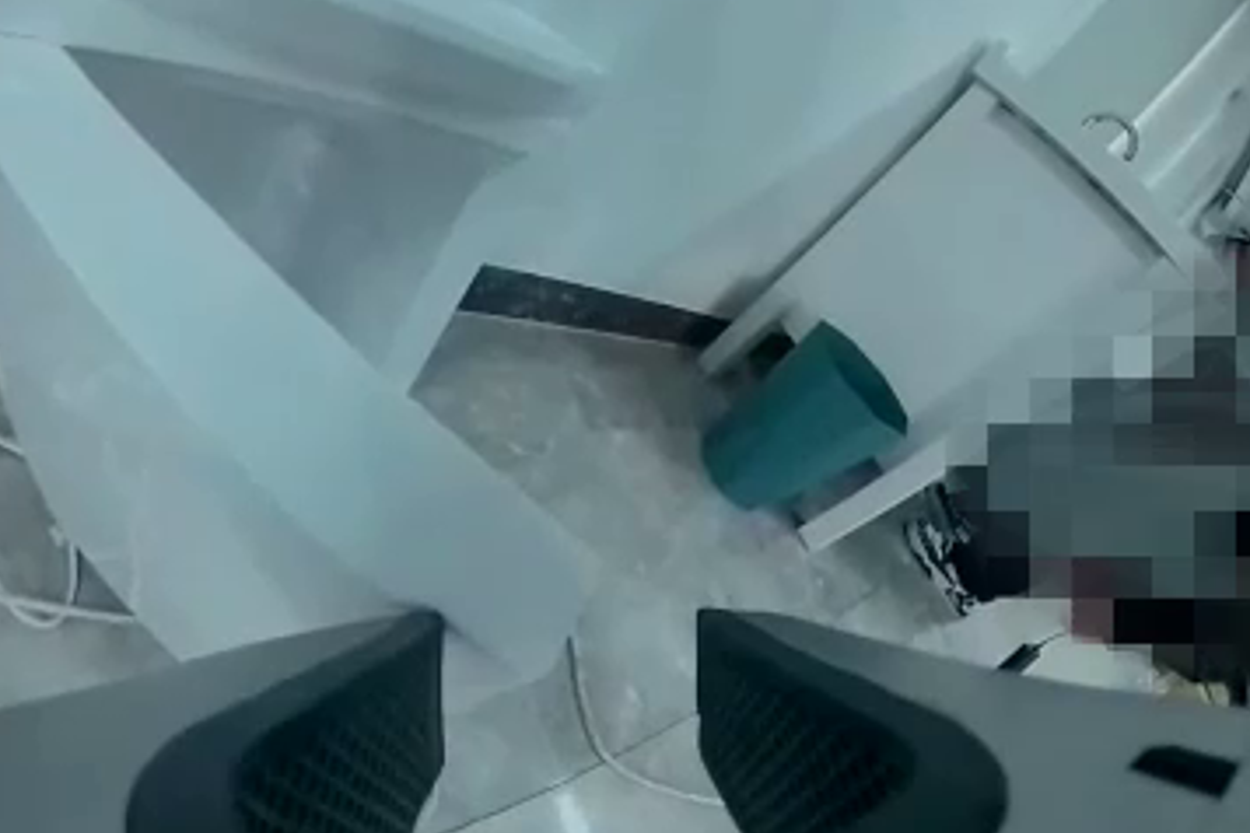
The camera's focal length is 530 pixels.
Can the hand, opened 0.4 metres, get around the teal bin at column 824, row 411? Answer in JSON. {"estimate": true}
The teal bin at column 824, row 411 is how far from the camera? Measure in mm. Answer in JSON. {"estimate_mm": 718}
